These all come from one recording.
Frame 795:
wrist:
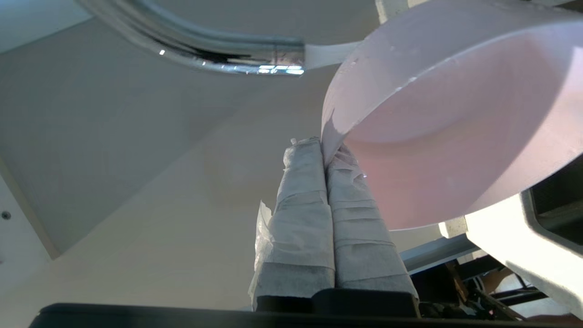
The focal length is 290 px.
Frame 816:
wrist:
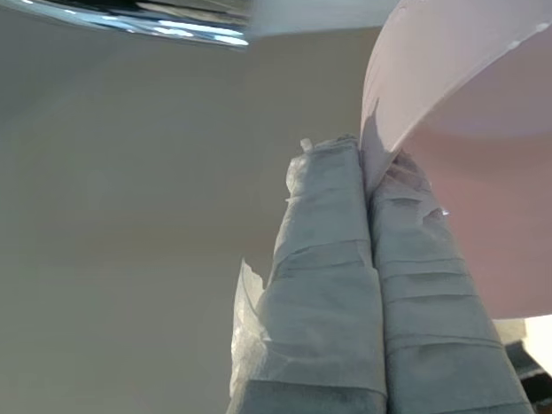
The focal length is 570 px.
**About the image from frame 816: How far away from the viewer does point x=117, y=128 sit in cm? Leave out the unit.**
47.3

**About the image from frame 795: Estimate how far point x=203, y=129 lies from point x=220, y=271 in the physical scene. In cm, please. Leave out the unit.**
24.9

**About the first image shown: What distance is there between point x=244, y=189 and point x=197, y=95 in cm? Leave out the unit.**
17.4

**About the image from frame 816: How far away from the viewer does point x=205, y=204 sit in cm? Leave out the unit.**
51.0

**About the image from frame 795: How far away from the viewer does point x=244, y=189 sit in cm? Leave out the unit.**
50.7

